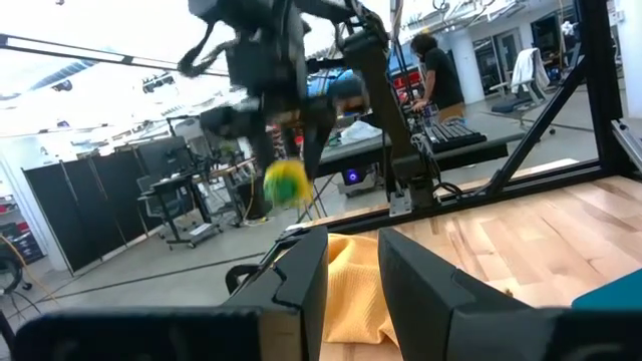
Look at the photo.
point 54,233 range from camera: 4.01 m.
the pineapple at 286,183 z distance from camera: 0.34 m.
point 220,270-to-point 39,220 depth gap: 0.93 m.
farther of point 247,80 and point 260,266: Point 260,266.
